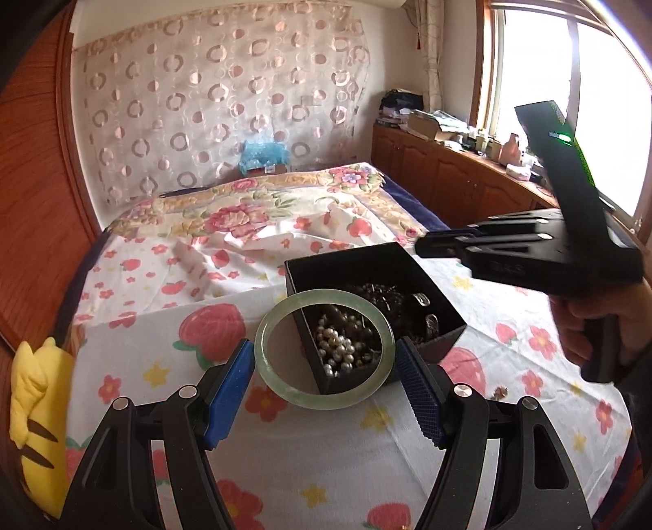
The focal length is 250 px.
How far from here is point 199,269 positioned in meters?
0.67

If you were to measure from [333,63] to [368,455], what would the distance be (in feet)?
7.16

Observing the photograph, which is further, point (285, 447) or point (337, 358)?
point (337, 358)

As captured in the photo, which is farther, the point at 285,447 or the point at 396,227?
the point at 396,227

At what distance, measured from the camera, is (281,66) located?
1339 millimetres

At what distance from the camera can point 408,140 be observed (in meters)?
1.62

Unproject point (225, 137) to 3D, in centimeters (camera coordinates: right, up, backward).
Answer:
(-75.6, 105.2, -156.8)

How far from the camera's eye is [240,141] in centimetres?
164.7

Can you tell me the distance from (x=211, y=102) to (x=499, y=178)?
192.0cm

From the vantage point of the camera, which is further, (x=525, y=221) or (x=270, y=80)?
(x=270, y=80)

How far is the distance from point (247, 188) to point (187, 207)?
0.32 metres

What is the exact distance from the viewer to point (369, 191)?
1.19 meters

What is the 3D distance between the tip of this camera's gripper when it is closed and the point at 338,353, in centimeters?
8.5

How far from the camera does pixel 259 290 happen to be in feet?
0.94

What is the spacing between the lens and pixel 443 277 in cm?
31.6

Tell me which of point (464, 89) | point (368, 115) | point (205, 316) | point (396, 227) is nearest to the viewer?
point (205, 316)

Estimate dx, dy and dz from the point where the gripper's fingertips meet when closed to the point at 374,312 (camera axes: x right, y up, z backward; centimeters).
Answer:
(2.7, 1.5, -0.4)

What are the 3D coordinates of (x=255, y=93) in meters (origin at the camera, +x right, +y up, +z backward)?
(-0.515, 1.355, -1.432)

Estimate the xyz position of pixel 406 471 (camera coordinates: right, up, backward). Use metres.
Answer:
(0.063, -0.151, -0.144)

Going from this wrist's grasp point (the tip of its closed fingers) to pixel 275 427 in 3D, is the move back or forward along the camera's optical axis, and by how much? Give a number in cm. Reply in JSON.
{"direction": "forward", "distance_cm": 4.2}

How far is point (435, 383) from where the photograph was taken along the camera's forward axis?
0.07 meters

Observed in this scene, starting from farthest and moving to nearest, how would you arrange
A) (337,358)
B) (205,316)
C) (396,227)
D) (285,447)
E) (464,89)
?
(464,89)
(396,227)
(205,316)
(337,358)
(285,447)

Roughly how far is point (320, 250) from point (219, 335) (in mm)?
510

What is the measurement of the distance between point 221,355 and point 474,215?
5.001 ft

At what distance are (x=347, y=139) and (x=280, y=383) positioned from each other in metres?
2.18

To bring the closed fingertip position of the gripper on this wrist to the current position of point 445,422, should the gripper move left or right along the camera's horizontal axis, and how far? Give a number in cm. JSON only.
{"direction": "right", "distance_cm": 3.6}

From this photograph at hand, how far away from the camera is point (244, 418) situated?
0.18m
